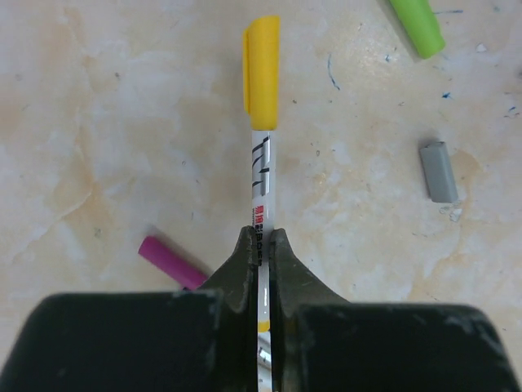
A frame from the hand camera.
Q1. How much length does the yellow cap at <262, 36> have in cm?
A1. The object referred to as the yellow cap at <262, 36> is roughly 4 centimeters long.

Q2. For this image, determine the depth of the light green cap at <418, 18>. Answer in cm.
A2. The scene depth at the light green cap at <418, 18> is 14 centimeters.

